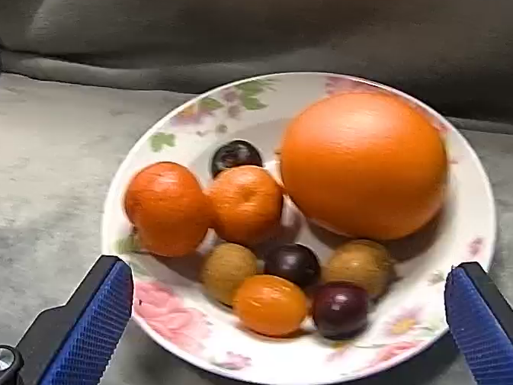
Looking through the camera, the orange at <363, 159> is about 18 centimeters away.
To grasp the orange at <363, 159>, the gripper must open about 7 centimeters.
